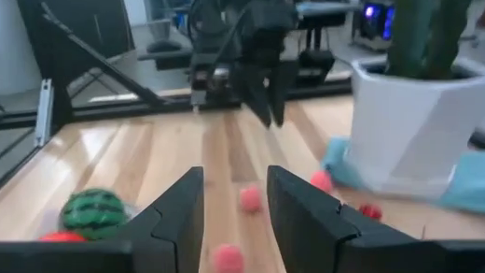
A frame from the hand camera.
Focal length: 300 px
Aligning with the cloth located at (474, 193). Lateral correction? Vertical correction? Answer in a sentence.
Move 0.28 meters right and 0.13 meters down to align with the cloth located at (474, 193).
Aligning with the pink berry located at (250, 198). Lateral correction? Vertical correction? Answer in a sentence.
Move 0.04 meters right and 0.15 meters down to align with the pink berry located at (250, 198).
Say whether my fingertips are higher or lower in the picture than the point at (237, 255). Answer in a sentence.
The fingertips are higher in the picture.
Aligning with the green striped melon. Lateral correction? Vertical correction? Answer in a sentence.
Move 0.12 meters left and 0.12 meters down to align with the green striped melon.
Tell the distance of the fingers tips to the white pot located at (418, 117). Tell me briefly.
Approximately 0.29 meters.
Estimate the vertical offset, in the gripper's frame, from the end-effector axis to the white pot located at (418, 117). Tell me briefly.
The gripper should go 0.04 meters down.
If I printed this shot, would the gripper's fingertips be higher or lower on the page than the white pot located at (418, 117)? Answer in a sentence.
In the shot, the gripper's fingertips appear lower than the white pot located at (418, 117).
